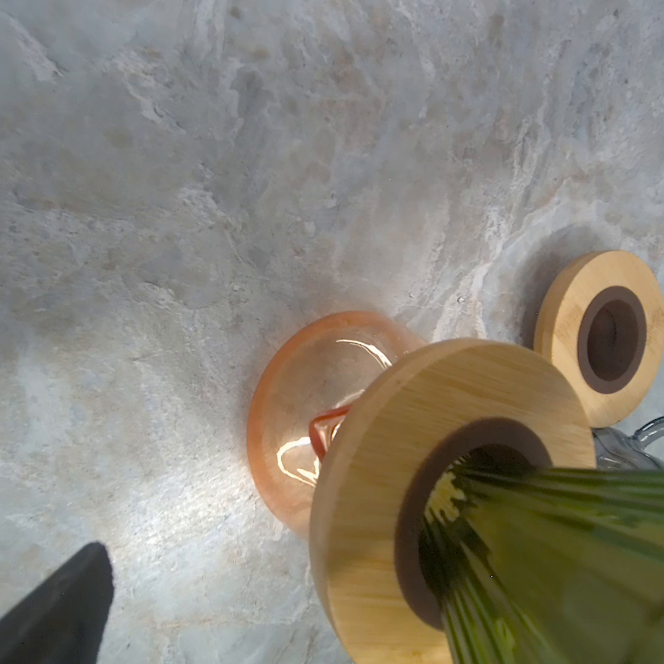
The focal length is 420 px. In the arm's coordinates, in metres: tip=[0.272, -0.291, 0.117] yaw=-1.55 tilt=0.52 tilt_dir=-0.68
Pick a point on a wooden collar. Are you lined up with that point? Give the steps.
Wooden collar: at (379, 460)
Spot straight below the gripper: (229, 426)
Gap right in the picture ~ 0.021 m
Gap up in the picture ~ 0.018 m, after correcting for the viewing angle (in raw pixels, the point is below the landing spot)
Picture right, in the arm's axes = (cos(yaw), sin(yaw)) = (cos(-1.55), sin(-1.55)) = (0.021, -1.000)
Picture up, in the arm's axes = (-sin(yaw), cos(yaw)) = (1.000, 0.021)
Move = gap right * picture right + gap up * picture up = 0.021 * (0.021, -1.000) + 0.018 * (1.000, 0.021) = (0.018, -0.021) m
Target = tip + move = (0.272, -0.291) + (0.018, -0.021) = (0.290, -0.312) m
Distance to move = sqrt(0.018**2 + (-0.021)**2) = 0.028 m
Lined up (within 0.02 m)? 0.028 >= 0.02, so no
